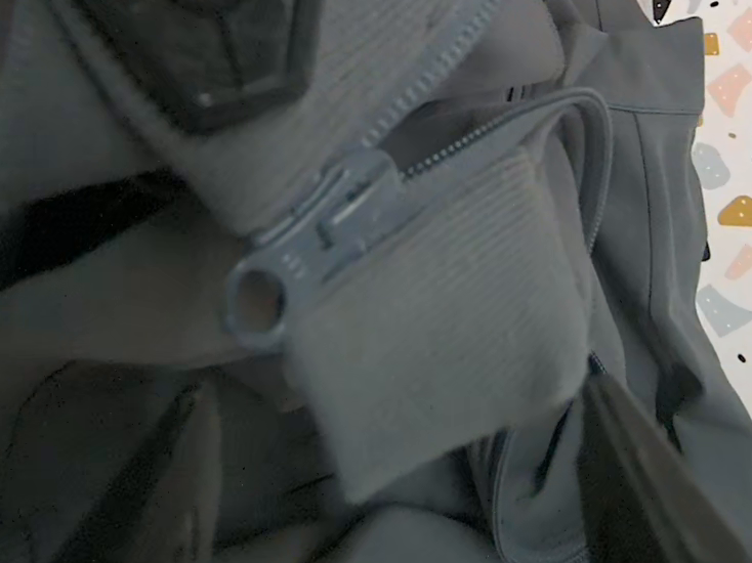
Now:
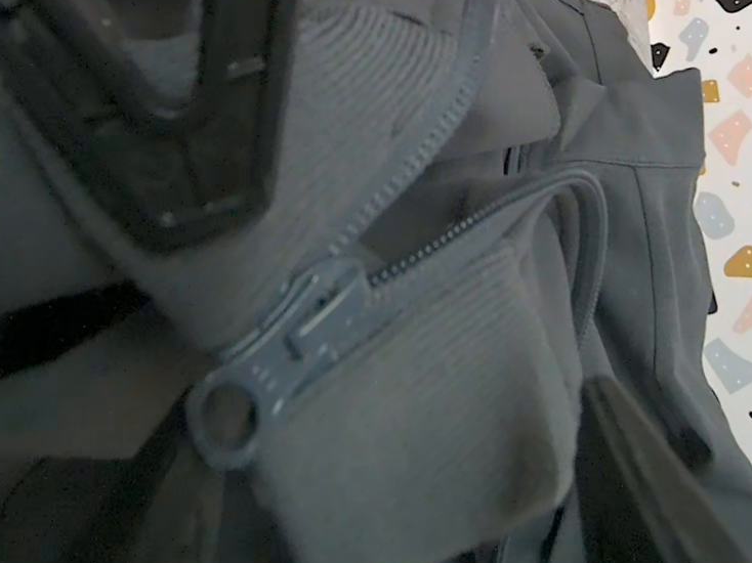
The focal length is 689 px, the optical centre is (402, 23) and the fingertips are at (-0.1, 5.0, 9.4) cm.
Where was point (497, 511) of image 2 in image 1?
[517, 397]
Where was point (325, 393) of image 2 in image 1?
[353, 281]
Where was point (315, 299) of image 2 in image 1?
[346, 192]
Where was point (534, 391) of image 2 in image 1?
[551, 289]
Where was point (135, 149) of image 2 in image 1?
[173, 27]
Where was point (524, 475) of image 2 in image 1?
[543, 365]
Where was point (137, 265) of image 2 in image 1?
[174, 148]
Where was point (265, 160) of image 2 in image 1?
[304, 42]
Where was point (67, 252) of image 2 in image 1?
[101, 135]
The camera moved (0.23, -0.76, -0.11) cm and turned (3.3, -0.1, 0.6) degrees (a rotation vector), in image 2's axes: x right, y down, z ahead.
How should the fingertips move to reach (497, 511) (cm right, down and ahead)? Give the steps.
Match in image 1: (517, 397)
Lens distortion: small, but non-square pixels can throw off triangulation
Depth by eye ≈ 10.0 cm
Right of the camera ≈ 1.4 cm
Down from the camera ≈ 6.6 cm
From the fingertips = (right, down, depth) - fingertips = (1.4, 6.6, 10.0) - (-0.1, 5.0, 9.4) = (1.5, 1.6, 0.6) cm
If I closed now, would that point be between the fingertips? maybe
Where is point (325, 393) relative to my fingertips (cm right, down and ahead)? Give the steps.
Match in image 1: (353, 281)
Lens distortion: small, but non-square pixels can throw off triangulation
Depth by eye ≈ 9.0 cm
Right of the camera ≈ -1.0 cm
Down from the camera ≈ 4.5 cm
From the fingertips = (right, down, depth) - fingertips = (-1.0, 4.5, 9.0) - (-0.1, 5.0, 9.4) = (-0.9, -0.5, -0.4) cm
If I closed now, would that point be between the fingertips? yes
